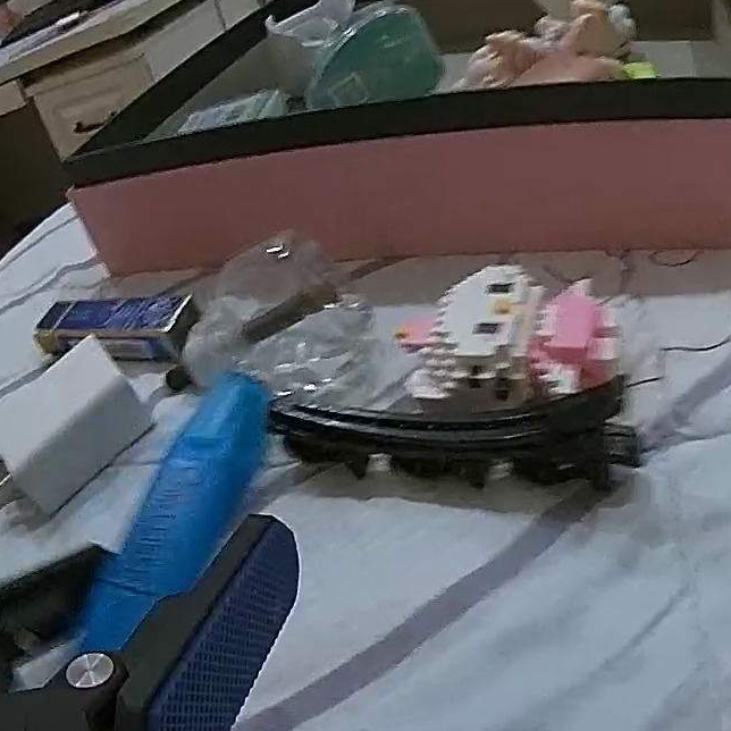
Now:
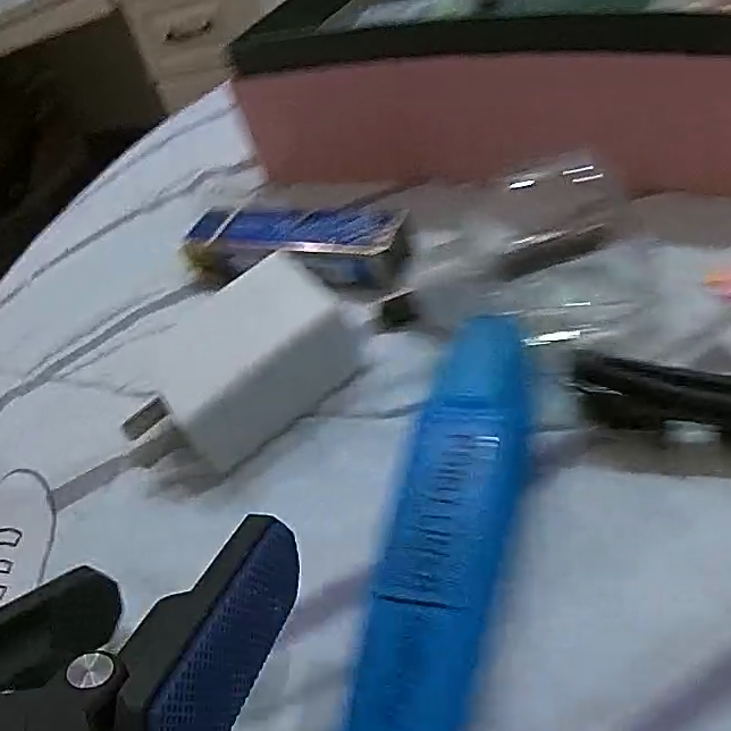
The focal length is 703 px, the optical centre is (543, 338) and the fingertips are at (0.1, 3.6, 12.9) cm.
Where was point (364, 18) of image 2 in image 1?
[185, 125]
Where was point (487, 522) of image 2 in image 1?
[193, 533]
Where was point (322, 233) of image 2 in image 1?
[129, 317]
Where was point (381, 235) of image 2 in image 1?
[172, 316]
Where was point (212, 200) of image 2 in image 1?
[63, 293]
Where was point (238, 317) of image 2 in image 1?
[53, 391]
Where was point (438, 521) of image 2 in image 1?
[154, 531]
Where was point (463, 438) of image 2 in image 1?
[183, 471]
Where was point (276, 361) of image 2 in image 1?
[77, 425]
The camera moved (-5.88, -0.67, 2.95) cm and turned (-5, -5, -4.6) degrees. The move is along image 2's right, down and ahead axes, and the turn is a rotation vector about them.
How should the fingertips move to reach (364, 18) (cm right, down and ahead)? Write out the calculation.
Match in image 1: (185, 125)
Lens distortion: too large to triangulate
Depth by eye: about 26.4 cm
Right of the camera: about -7.5 cm
Down from the camera: about -13.3 cm
From the fingertips = (right, down, depth) - fingertips = (-7.5, -13.3, 26.4) - (0.1, 3.6, 12.9) = (-7.6, -16.9, 13.5) cm
Between the fingers? no
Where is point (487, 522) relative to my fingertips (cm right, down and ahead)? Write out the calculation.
Match in image 1: (193, 533)
Lens distortion: too large to triangulate
Depth by eye: about 12.2 cm
Right of the camera = (x - centre x) * depth / focal length = (487 - 543) * 12.2 / 703 = -1.0 cm
Down from the camera = (y - centre y) * depth / focal length = (522 - 338) * 12.2 / 703 = 3.2 cm
From the fingertips = (right, down, depth) - fingertips = (-1.0, 3.2, 12.2) - (0.1, 3.6, 12.9) = (-1.1, -0.4, -0.7) cm
Between the fingers? yes
